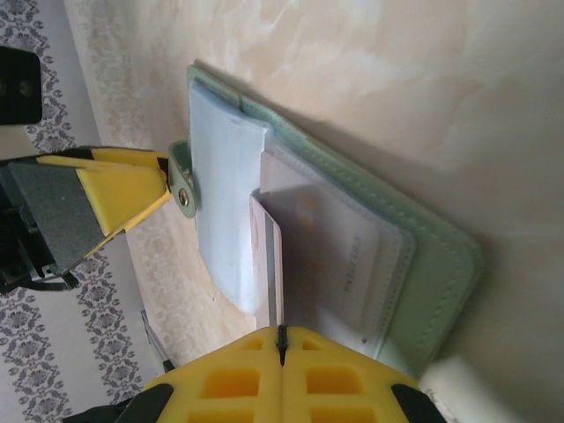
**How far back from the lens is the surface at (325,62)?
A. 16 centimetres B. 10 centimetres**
B

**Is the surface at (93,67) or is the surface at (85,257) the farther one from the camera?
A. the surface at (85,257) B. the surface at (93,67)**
B

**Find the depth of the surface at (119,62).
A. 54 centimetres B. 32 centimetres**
B

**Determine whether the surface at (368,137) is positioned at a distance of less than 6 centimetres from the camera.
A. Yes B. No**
B

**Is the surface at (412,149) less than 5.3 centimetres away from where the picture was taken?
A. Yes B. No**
B

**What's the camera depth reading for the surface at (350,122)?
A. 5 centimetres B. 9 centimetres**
B

